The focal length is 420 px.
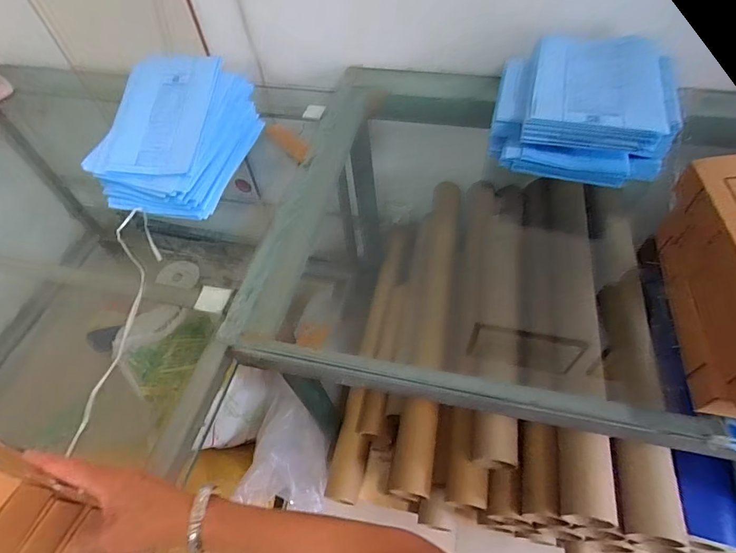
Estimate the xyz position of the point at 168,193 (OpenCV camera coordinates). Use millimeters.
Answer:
(-393, -164, 831)

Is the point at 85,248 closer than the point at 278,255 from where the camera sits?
No

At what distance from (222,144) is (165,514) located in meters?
0.709

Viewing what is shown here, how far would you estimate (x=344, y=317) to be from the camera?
155.9 cm

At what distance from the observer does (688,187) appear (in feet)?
2.002

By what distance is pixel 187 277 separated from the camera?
1.943 m

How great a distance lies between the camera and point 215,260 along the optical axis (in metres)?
1.987

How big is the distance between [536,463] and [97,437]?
2.997 feet

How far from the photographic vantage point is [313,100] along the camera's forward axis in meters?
1.151

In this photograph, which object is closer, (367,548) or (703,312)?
(367,548)

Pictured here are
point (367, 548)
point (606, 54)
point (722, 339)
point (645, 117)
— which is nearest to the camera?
point (367, 548)

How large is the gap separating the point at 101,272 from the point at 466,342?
66.76 inches

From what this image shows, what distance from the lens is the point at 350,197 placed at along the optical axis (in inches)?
53.30

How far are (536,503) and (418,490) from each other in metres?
0.237

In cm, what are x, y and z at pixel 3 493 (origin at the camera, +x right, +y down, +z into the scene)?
(-32.7, 19.5, 37.8)

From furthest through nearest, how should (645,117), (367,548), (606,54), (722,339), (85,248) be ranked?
1. (85,248)
2. (606,54)
3. (645,117)
4. (722,339)
5. (367,548)

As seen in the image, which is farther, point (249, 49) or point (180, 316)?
point (249, 49)

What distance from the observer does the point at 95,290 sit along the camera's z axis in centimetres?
186.0

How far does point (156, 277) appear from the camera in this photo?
1.914 metres

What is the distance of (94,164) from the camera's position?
2.761ft

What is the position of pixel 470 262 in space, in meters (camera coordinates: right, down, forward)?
(0.293, -0.040, 1.211)

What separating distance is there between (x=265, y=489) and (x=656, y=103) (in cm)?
118.7

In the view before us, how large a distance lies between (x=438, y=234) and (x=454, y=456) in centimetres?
62.6
